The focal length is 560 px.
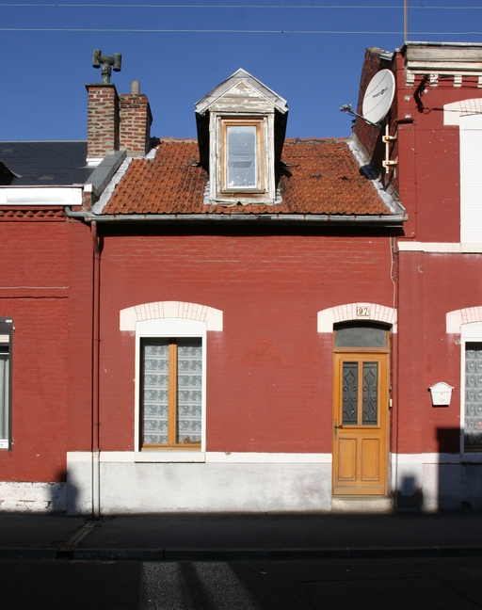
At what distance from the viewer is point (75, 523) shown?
27.6 ft

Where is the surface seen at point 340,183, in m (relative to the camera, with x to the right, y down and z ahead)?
(1.86, -2.28, 10.55)

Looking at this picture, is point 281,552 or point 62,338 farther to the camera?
point 62,338

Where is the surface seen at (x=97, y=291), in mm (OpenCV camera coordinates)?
(-2352, -224, 9242)

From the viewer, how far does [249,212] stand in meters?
9.09

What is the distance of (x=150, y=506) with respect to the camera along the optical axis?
895 cm

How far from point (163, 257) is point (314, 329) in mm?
2765

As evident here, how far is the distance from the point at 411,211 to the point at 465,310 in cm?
186

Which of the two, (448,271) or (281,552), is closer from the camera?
(281,552)

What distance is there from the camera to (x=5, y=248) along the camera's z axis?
9.41m

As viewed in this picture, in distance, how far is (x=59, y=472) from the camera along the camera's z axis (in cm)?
912

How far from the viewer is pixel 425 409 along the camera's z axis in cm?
923

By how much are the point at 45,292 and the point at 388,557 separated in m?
6.51

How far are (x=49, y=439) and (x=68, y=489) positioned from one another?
860mm

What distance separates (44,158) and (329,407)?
28.0 ft

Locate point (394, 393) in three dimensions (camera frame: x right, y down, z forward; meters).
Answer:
(2.51, 1.45, 9.20)

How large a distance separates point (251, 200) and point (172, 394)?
362 centimetres

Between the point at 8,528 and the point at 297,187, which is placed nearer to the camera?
the point at 8,528

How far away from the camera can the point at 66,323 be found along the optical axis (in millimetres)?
9297

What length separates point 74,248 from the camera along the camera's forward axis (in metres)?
9.28

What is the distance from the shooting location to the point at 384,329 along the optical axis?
953 cm
